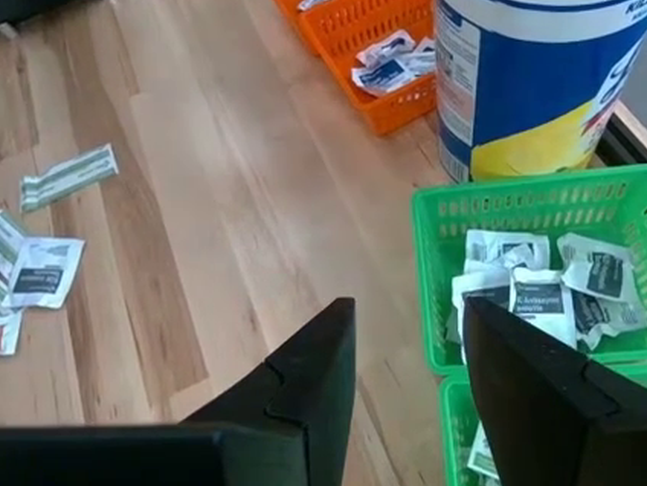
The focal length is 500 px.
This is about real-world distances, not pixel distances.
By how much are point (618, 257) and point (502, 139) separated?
0.12 m

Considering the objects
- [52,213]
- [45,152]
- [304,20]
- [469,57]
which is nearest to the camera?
[469,57]

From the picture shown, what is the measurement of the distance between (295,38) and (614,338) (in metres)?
0.36

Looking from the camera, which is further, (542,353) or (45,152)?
(45,152)

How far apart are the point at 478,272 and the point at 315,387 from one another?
0.845 ft

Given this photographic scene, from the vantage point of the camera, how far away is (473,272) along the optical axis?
306 millimetres

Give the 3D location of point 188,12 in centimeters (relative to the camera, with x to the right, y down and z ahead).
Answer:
(-13.5, -23.2, 50.2)

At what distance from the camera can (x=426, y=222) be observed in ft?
1.01

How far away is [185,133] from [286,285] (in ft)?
0.57

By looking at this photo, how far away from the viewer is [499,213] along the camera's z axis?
1.033 feet

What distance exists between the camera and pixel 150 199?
16.29 inches

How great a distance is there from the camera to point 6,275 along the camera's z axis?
40.6cm

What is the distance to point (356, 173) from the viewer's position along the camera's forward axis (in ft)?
1.26

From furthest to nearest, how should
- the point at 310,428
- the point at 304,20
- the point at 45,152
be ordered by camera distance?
the point at 45,152, the point at 304,20, the point at 310,428

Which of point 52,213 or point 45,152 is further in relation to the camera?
point 45,152

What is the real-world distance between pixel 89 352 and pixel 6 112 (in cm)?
27.3

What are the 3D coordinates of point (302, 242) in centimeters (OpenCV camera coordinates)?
(-1.4, -0.1, 36.9)

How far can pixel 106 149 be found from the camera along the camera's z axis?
445 millimetres

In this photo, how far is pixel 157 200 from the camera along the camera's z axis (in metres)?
0.41

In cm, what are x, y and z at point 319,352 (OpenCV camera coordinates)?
(0.0, 1.7, 7.8)

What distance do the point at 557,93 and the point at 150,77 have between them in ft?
1.24

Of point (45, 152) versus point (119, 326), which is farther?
point (45, 152)

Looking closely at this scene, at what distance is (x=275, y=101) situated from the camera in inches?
16.96
